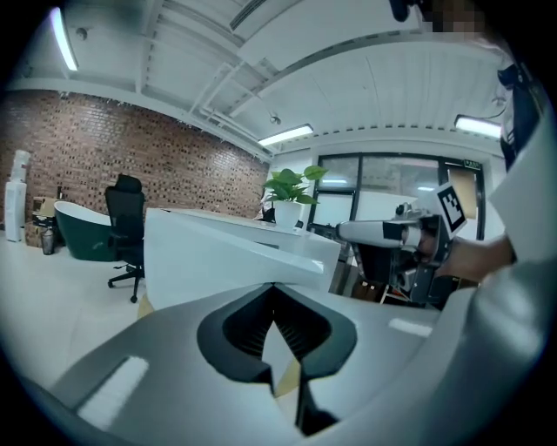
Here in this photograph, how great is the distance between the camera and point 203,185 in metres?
2.40

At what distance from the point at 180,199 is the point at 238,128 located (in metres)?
1.82

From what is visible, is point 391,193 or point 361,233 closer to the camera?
point 361,233

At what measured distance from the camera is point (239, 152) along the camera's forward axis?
9.427ft

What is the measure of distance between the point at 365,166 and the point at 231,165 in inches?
112.86

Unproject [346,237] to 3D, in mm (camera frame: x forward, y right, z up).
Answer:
(153, 90, -20)

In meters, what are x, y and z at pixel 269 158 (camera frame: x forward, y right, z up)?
(3.369, -0.164, 1.732)

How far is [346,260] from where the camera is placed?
4.171 ft

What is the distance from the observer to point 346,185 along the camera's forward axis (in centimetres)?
248.1

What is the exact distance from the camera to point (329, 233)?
259.7 centimetres

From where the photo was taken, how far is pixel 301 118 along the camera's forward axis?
2.06 m

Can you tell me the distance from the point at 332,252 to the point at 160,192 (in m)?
2.70

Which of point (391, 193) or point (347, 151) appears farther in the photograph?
point (347, 151)

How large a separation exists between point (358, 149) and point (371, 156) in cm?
30.0

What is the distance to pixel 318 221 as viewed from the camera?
9.337 ft

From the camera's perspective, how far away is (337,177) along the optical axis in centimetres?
262.0

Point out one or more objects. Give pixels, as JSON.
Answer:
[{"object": "door panel", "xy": [200, 257]}]

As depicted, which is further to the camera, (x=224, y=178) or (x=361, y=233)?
(x=224, y=178)
